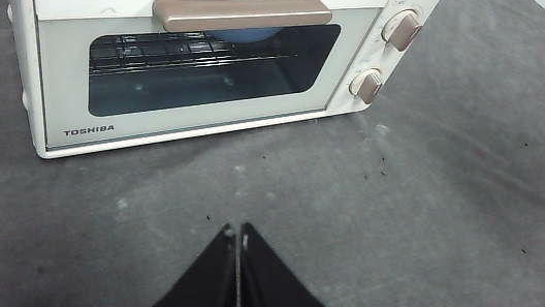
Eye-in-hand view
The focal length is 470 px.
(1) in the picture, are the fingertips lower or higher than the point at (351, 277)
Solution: In the picture, the fingertips appear higher than the point at (351, 277).
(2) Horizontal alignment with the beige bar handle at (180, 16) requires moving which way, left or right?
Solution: Left, judging by the image.
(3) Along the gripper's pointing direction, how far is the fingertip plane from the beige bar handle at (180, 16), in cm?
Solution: Approximately 20.6 cm.
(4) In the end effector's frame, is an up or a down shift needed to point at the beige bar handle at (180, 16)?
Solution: It's up.
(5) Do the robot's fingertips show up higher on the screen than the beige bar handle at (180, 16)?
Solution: No.
